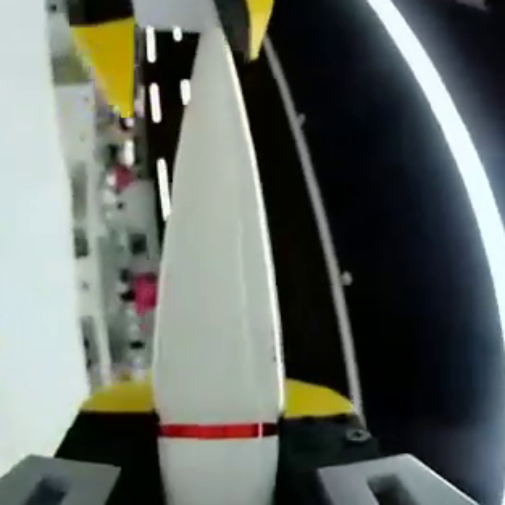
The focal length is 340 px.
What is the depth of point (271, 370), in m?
0.069
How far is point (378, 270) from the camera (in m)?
2.498
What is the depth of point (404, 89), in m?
2.200
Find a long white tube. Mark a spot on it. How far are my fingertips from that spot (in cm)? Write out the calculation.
Where the fingertips would meet: pixel (250, 371), depth ~ 12.8 cm
Long white tube: pixel (212, 315), depth ~ 7.5 cm
Forward = object depth - fingertip depth = 7.5 - 12.8 = -5.3 cm
Right of the fingertips ~ -1.3 cm
Down from the fingertips ~ -3.7 cm
Straight-line distance = sqrt(forward**2 + right**2 + down**2) = sqrt((-5.3)**2 + (-1.3)**2 + (-3.7)**2) = 6.6 cm
